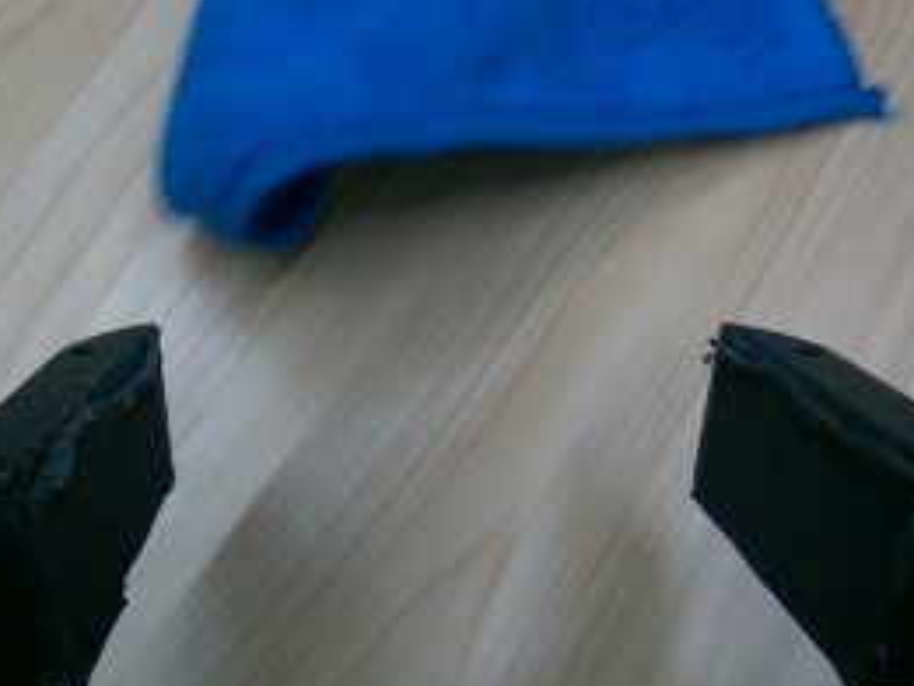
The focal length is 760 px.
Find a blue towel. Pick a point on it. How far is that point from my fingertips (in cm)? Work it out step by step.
Where the fingertips would meet: pixel (419, 359), depth ~ 10.8 cm
Blue towel: pixel (355, 68), depth ~ 13.9 cm
Forward = object depth - fingertip depth = 13.9 - 10.8 = 3.1 cm
Right of the fingertips ~ -1.0 cm
Down from the fingertips ~ -5.5 cm
Straight-line distance = sqrt(forward**2 + right**2 + down**2) = sqrt(3.1**2 + (-1.0)**2 + (-5.5)**2) = 6.4 cm
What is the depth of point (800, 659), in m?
0.11
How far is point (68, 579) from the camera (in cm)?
7.3
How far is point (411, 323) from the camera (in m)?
0.13
